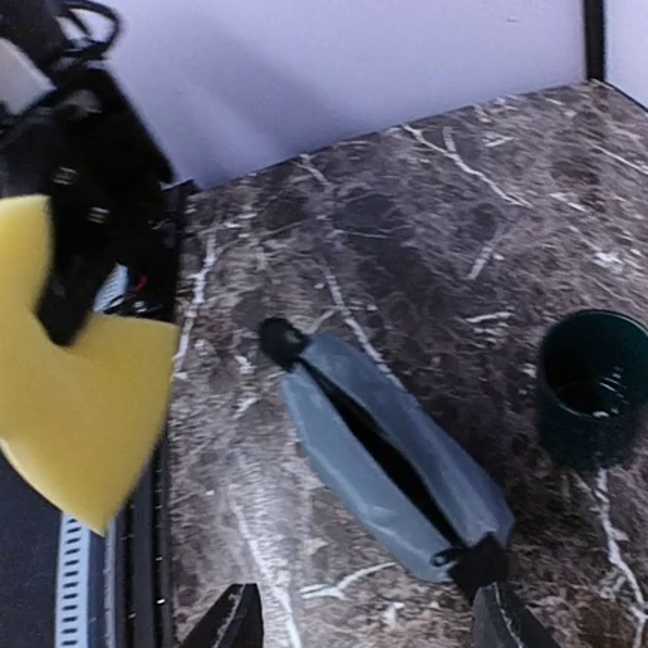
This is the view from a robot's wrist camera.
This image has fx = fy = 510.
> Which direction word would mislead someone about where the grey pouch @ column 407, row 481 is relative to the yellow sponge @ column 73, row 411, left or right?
left
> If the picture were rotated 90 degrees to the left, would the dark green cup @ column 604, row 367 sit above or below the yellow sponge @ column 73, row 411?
above
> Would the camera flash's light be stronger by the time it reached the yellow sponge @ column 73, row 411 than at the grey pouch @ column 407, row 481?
yes
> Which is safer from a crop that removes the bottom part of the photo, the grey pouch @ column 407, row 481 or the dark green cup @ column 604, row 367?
the dark green cup
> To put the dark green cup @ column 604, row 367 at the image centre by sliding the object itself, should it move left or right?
left
